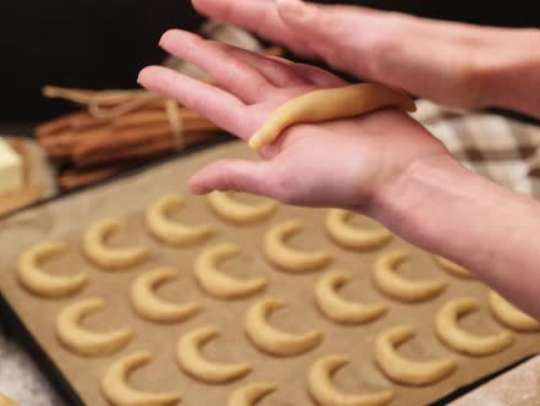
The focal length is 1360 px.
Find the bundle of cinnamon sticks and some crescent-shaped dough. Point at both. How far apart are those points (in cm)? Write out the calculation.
Bundle of cinnamon sticks: pixel (116, 133), depth ~ 100.1 cm
Crescent-shaped dough: pixel (330, 108), depth ~ 72.1 cm
Gap across the image ~ 13.2 cm
Depth gap = 100.1 - 72.1 = 28.0 cm
Straight-line distance = sqrt(gap across the image**2 + depth gap**2) = sqrt(13.2**2 + 28.0**2) = 31.0 cm
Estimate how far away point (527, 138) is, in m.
1.001
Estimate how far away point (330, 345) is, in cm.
85.5
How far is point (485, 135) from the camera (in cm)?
100.9
